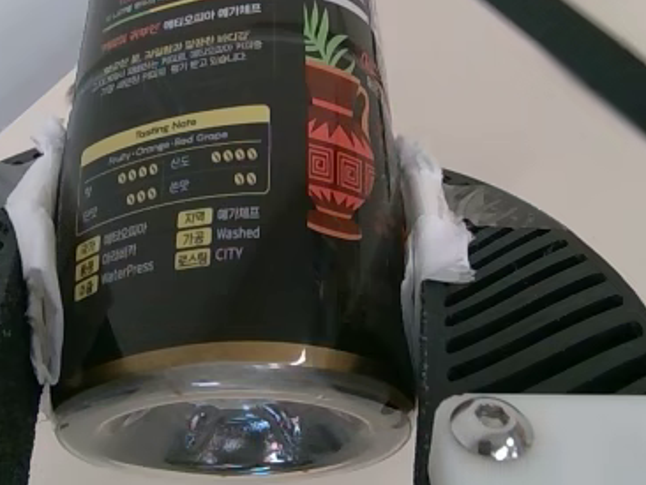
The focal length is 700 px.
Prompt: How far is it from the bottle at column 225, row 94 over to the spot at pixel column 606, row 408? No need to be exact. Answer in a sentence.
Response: The 3D distance between the bottle at column 225, row 94 and the spot at pixel column 606, row 408 comes to 6 cm.

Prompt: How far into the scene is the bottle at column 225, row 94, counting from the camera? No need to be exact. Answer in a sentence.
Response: The scene depth at the bottle at column 225, row 94 is 10 cm.

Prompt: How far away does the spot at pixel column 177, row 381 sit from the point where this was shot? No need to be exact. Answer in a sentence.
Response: The distance from the camera to the spot at pixel column 177, row 381 comes out to 9 cm.

